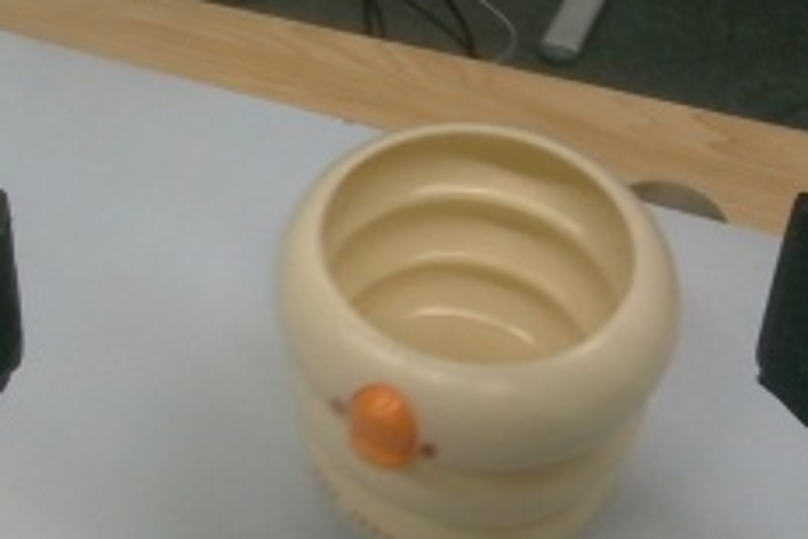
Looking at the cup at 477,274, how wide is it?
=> Approx. 9.4 centimetres.
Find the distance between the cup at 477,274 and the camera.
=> Approx. 22.9 centimetres.
